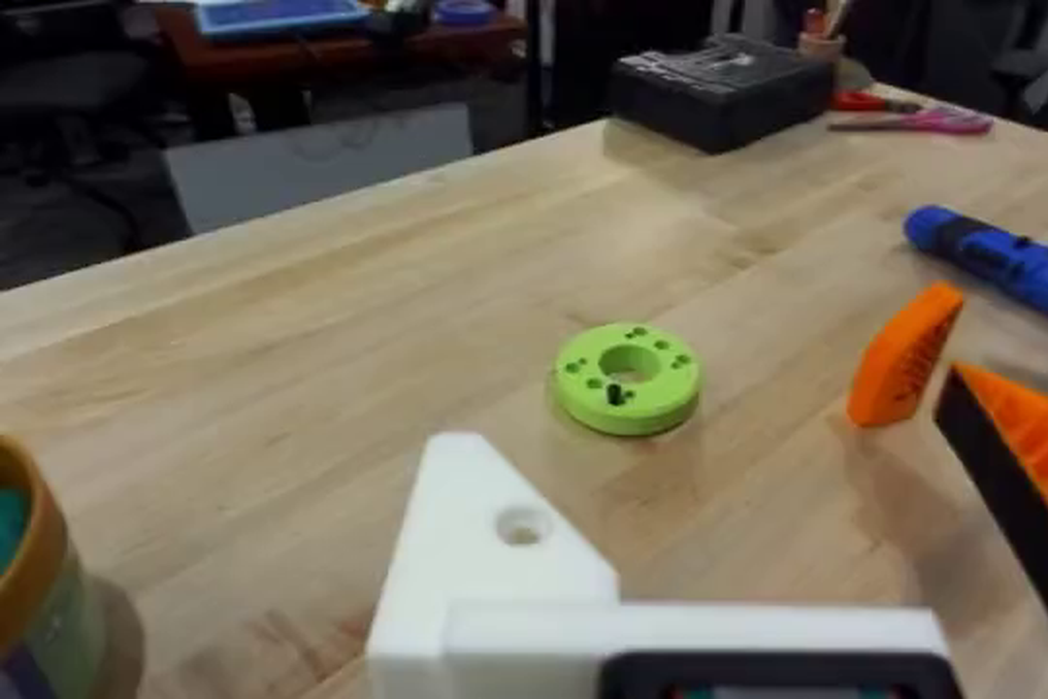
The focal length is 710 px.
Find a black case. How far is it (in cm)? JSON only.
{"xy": [719, 96], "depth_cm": 72.1}
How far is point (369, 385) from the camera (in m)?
0.434
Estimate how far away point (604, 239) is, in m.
0.594
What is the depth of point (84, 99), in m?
2.016
